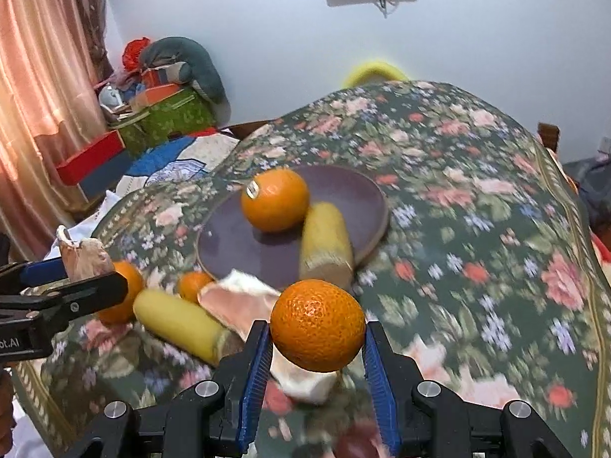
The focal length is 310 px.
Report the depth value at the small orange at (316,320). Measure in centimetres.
10.6 cm
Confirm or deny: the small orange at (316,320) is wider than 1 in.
yes
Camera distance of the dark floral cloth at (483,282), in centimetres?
22.3 cm
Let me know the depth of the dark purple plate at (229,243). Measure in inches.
12.1 in
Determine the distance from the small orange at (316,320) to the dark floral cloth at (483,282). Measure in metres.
0.178 m
